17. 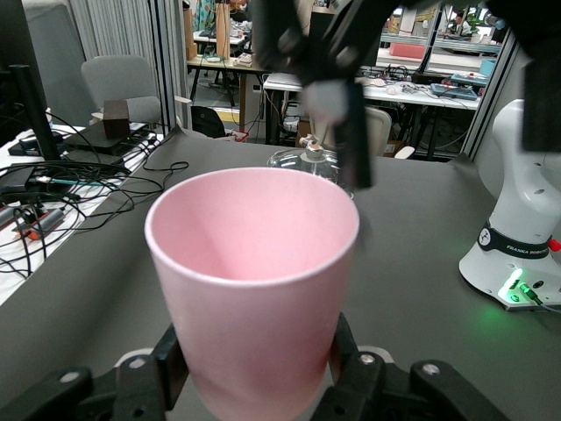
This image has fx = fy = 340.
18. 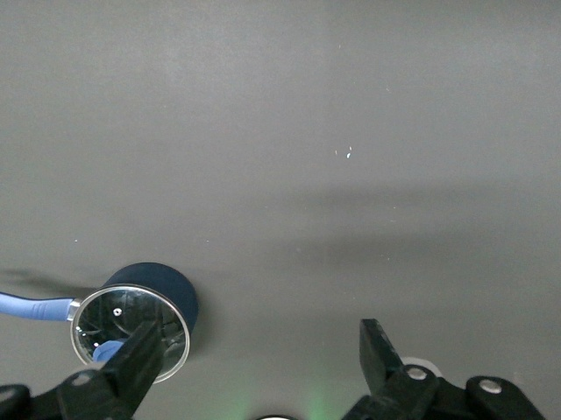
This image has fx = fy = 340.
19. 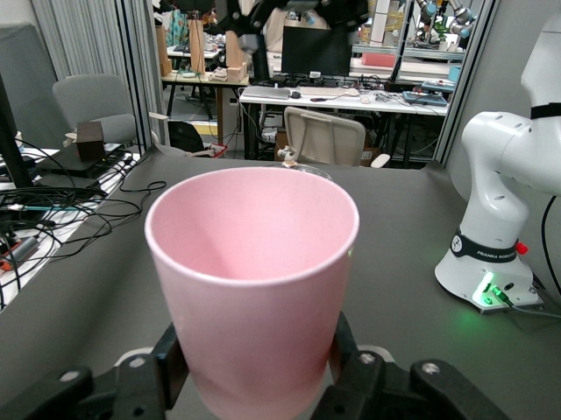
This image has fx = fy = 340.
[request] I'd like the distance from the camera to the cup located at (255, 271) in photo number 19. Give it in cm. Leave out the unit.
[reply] 15.6
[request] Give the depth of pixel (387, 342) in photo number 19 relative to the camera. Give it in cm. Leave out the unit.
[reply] 66.2
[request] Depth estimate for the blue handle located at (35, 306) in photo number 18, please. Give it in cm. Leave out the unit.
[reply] 48.0
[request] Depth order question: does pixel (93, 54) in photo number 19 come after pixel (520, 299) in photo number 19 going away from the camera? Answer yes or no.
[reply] Yes.
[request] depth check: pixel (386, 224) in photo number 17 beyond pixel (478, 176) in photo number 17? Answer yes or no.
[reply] No.
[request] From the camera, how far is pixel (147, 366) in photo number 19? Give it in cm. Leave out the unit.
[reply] 11.3
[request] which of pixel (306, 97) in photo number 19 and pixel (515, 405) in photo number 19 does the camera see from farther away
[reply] pixel (306, 97) in photo number 19
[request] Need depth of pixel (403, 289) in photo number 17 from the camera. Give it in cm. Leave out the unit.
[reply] 74.2
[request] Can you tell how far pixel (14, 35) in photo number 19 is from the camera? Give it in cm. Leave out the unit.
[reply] 188.7
